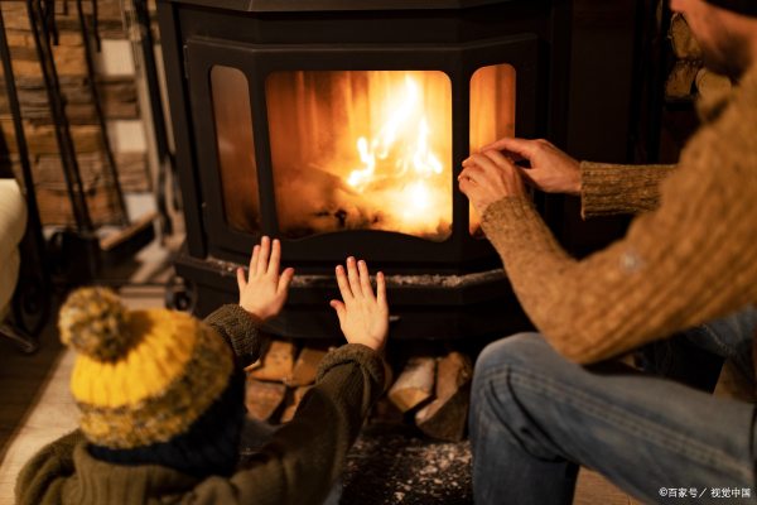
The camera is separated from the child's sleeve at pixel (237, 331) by 214 centimetres.
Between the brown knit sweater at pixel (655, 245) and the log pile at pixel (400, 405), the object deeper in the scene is the log pile.
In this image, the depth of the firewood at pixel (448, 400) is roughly 252 centimetres.
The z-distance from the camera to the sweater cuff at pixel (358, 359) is 206 centimetres.
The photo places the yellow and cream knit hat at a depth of 174 centimetres.
